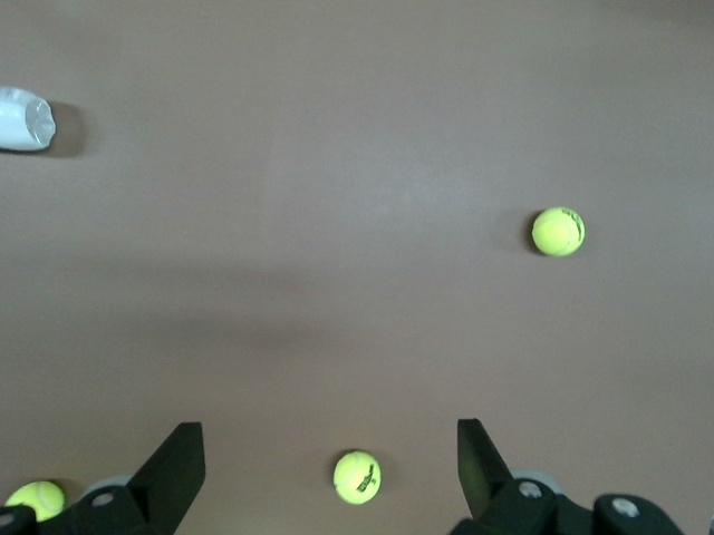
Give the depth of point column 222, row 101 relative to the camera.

59.2 cm

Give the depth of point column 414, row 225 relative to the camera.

62.4 cm

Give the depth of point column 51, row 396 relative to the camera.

63.0 cm

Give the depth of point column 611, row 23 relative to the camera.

60.1 cm

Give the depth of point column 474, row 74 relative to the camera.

60.2 cm

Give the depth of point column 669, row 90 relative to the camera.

61.6 cm

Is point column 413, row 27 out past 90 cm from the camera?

no

